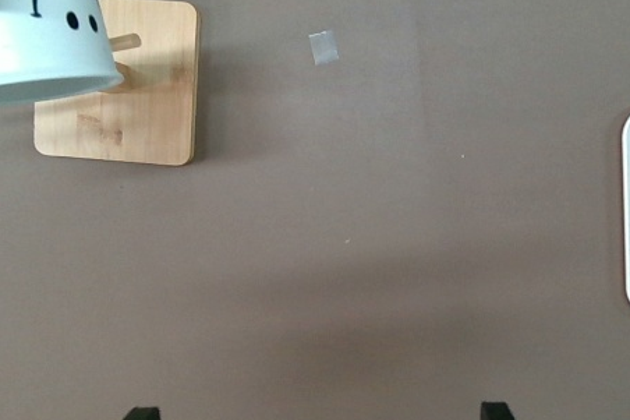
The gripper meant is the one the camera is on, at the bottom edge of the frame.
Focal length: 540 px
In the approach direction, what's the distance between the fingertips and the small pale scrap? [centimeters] 38.7 cm
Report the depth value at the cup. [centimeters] 26.0 cm
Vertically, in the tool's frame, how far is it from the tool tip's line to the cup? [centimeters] 14.9 cm up
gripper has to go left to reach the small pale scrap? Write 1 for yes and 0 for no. 1
